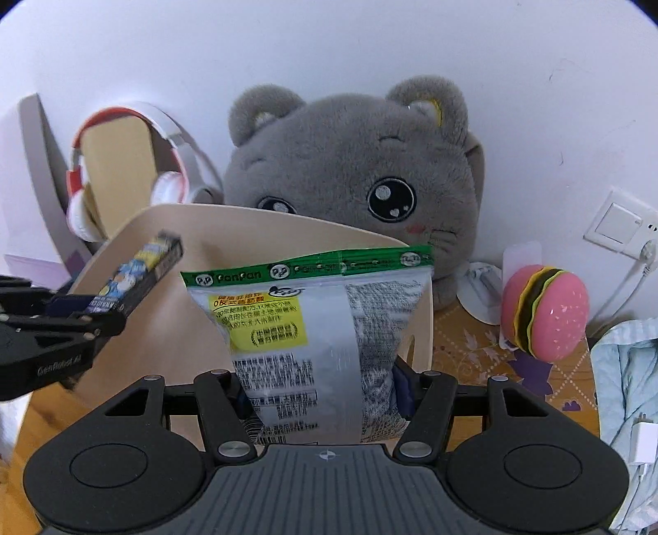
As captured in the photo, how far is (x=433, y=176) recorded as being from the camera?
0.796 feet

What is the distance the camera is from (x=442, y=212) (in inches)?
10.23

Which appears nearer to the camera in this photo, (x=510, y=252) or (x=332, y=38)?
(x=332, y=38)

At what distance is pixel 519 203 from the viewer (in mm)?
297

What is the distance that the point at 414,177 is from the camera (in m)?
0.244

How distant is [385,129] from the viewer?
8.98 inches

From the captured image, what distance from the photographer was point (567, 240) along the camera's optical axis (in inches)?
12.36

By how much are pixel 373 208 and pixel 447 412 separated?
0.218 m

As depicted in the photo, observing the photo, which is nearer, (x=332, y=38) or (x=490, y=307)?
(x=332, y=38)

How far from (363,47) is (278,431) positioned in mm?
291

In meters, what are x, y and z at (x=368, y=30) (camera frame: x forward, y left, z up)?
(0.195, -0.036, 0.224)

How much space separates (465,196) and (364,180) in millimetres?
96

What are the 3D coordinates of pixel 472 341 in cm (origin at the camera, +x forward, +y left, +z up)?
(31.7, -16.4, -6.1)

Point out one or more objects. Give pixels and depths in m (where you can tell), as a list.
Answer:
- grey plush cat [362, 181]: 0.247 m
- green-topped silver snack bag [312, 312]: 0.103 m
- bin [230, 230]: 0.284 m
- wall socket [620, 226]
- light cloth [625, 378]
- pink burger toy [542, 312]: 0.226 m

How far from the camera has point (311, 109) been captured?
0.763 feet

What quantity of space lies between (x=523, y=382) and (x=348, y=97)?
1.131 ft

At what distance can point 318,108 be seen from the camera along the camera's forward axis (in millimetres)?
231

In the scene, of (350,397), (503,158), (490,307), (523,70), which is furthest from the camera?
(490,307)
